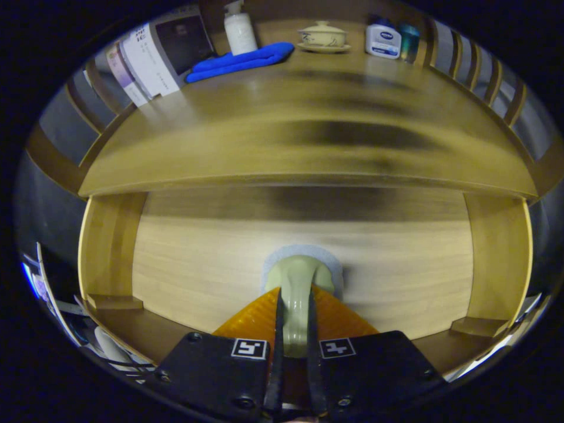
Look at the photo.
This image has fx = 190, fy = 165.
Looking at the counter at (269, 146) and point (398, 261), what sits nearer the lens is the counter at (269, 146).
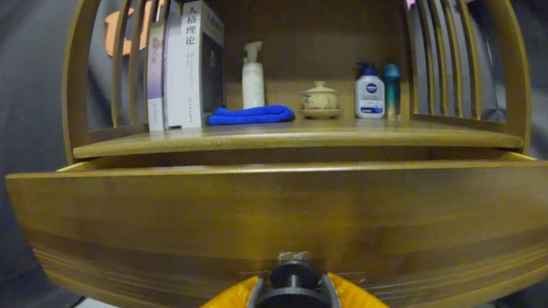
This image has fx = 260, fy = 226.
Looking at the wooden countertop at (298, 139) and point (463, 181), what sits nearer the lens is point (463, 181).
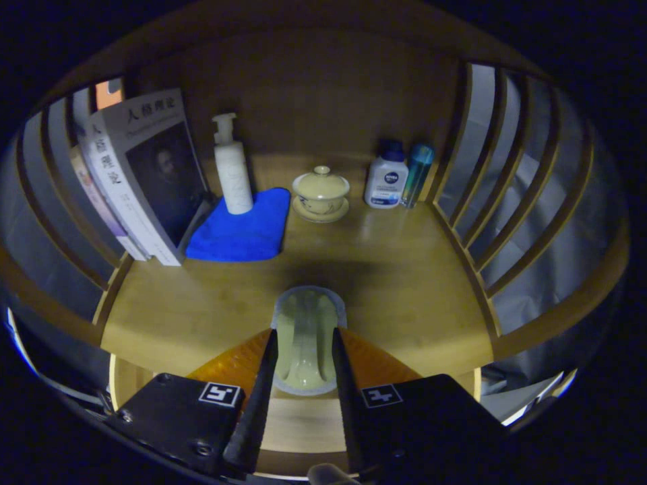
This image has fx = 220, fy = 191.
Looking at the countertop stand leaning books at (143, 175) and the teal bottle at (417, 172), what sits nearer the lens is the countertop stand leaning books.
